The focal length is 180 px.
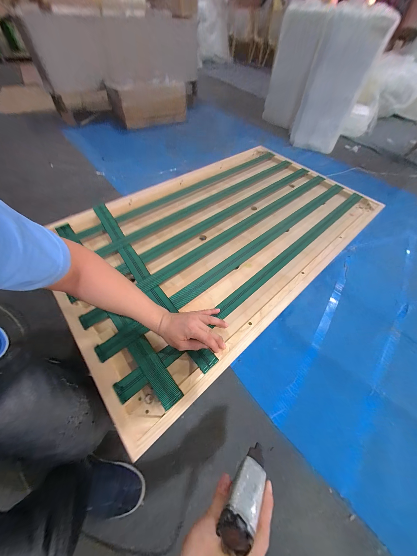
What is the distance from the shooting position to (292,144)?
191.6 cm

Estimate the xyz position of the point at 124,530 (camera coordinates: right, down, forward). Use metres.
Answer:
(-0.239, 0.720, 0.504)

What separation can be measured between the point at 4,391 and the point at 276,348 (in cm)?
84.0

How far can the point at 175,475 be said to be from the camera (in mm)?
571

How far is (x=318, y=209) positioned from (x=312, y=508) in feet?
3.459

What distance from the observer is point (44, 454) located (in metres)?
0.333

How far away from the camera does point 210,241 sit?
0.630 metres

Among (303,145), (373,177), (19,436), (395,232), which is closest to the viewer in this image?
(19,436)

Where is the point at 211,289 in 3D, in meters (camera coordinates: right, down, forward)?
(0.010, 0.037, 0.545)

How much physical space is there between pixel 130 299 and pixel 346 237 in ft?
2.511

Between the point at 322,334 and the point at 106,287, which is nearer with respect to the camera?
the point at 106,287

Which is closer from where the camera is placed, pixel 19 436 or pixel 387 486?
pixel 19 436

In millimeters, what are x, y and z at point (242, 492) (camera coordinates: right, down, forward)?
(48, 303, 250)

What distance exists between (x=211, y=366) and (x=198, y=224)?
0.491 metres

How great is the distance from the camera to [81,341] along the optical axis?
425mm

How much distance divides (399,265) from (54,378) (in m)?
1.758

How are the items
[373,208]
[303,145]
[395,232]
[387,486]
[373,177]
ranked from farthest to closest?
[303,145]
[373,177]
[395,232]
[373,208]
[387,486]

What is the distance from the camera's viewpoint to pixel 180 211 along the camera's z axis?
72.7cm

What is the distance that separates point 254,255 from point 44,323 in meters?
0.952

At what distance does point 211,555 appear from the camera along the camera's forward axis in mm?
225

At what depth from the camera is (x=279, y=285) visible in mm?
549

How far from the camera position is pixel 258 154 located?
1.043 meters

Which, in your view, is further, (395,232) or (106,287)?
(395,232)
